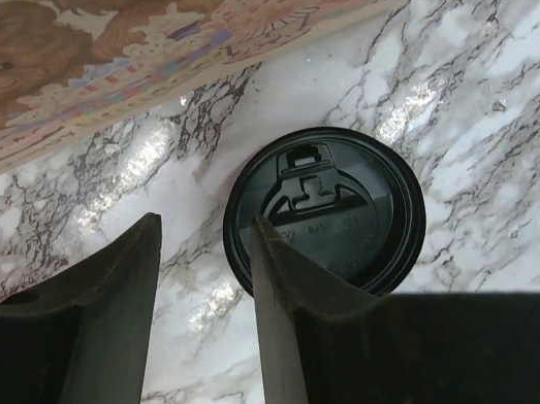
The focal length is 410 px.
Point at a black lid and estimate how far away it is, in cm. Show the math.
Location: (335, 190)
Edge pixels: (226, 210), (425, 211)
Apparent size = sqrt((425 - 226)^2 + (211 - 210)^2) = 199 px
Actual size: about 9.1 cm
Distance from the camera = focal length * actual size / apparent size = 410 * 9.1 / 199 = 18.7 cm
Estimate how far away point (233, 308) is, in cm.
22.4
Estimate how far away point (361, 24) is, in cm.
19.2
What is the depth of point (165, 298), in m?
0.222
